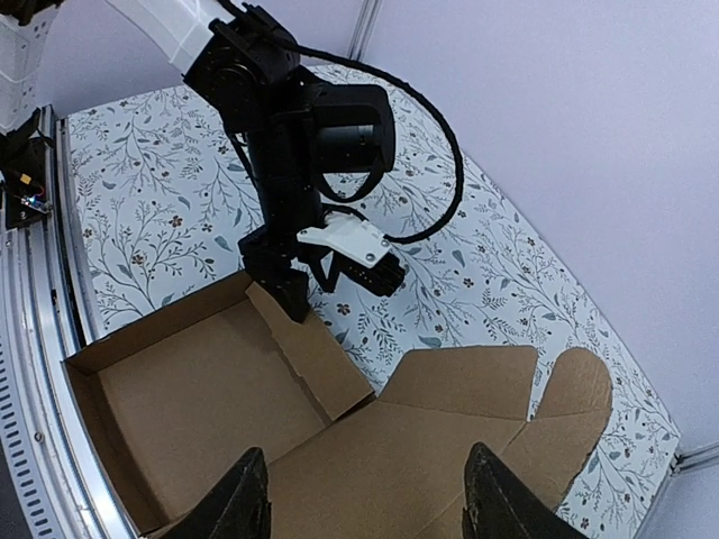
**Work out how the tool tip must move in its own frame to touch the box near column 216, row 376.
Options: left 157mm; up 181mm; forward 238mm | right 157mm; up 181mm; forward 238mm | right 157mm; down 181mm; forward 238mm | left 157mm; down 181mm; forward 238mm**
left 157mm; down 181mm; forward 238mm

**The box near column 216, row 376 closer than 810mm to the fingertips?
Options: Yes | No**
Yes

